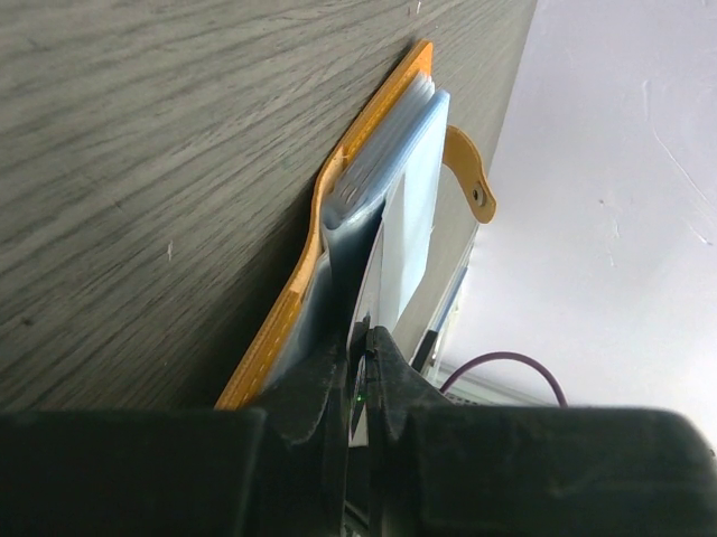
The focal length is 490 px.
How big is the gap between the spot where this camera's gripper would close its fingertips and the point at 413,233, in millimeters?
46

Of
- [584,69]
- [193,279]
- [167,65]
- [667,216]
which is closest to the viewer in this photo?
[167,65]

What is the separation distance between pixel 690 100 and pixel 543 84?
0.135 m

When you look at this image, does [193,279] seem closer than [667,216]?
Yes

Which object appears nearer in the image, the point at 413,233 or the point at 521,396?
the point at 413,233

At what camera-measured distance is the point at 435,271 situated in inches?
15.05

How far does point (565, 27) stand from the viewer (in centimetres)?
46.1

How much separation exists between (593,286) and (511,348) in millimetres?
163

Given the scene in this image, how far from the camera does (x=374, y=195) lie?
4.73 inches

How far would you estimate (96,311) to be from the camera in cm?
6.4

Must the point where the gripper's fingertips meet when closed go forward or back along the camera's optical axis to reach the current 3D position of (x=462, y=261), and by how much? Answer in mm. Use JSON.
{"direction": "forward", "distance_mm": 421}

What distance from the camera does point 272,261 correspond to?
0.357 ft

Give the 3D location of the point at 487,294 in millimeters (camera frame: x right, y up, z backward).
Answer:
(183, -37, -683)

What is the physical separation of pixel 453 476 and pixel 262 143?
7.3cm

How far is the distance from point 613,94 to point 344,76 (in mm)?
464

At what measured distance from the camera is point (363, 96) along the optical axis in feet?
0.417

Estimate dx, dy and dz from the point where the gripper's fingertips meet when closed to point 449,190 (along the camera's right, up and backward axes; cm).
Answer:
(6.2, 7.0, -17.0)

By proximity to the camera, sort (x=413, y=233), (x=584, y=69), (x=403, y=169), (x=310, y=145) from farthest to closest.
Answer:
(x=584, y=69) → (x=413, y=233) → (x=403, y=169) → (x=310, y=145)

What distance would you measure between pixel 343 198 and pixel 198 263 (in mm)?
46

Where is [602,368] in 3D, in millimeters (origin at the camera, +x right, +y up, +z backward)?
(341, -140, -669)

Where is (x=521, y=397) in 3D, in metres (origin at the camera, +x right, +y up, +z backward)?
(0.240, -0.190, -0.707)

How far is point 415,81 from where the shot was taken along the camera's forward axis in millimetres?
148

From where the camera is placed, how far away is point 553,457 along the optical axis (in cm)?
3.1

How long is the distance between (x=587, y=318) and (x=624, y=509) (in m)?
0.675

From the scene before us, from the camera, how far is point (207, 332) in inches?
3.65

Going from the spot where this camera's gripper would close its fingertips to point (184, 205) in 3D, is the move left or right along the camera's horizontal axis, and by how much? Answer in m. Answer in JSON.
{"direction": "left", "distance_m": 0.025}
